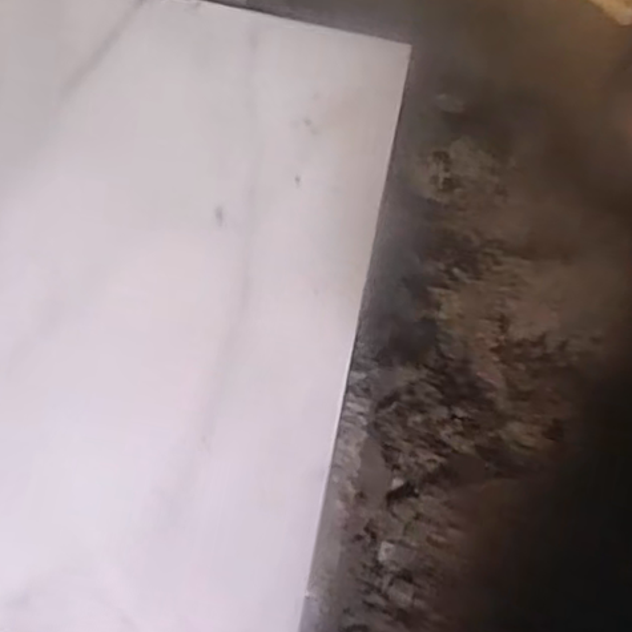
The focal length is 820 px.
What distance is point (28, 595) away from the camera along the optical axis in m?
0.435

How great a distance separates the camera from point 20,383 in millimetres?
450

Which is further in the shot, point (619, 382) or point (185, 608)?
point (619, 382)

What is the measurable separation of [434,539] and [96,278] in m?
0.264

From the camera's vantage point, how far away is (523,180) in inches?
22.62

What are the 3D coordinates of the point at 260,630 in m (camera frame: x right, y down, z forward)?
(-0.032, 0.169, 0.449)

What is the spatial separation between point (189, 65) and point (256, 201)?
9.8 centimetres

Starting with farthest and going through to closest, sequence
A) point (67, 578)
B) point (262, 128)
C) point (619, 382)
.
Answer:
point (619, 382)
point (262, 128)
point (67, 578)

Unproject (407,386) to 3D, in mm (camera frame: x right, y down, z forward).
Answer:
(54, 43, 529)

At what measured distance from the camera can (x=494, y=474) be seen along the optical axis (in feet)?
1.756

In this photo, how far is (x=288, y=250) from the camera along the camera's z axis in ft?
1.607

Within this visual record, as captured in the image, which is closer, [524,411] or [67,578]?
[67,578]

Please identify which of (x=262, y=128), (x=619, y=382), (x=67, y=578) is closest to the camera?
(x=67, y=578)

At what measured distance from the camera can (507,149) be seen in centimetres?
57.2

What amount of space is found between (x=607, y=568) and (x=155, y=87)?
1.294 feet

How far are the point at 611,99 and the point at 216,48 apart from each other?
0.884ft

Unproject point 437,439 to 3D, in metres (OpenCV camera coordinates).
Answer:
(0.072, 0.076, 0.534)

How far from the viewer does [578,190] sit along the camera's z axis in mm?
577

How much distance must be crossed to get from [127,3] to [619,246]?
35.9cm

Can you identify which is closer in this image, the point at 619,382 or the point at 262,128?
the point at 262,128

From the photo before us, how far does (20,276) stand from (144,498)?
0.486 feet

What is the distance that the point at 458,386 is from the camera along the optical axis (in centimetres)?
54.0

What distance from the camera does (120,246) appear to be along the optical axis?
478 millimetres
